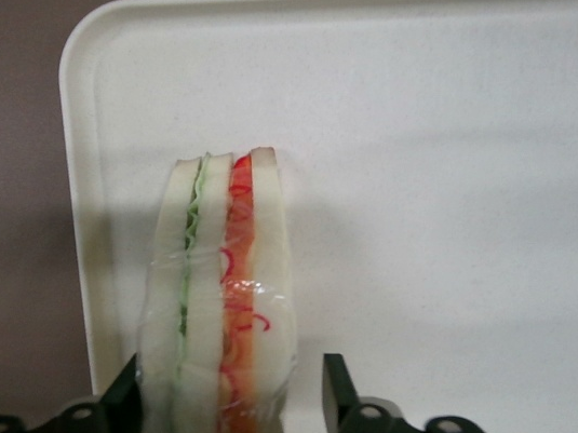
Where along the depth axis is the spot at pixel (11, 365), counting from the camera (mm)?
207 mm
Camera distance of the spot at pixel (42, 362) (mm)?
207 mm
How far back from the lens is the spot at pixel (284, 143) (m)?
0.198 m
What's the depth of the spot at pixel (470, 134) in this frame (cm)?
20.1 cm
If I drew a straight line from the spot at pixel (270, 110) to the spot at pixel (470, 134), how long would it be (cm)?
9.4 cm
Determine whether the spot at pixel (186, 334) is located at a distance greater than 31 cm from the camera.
nope
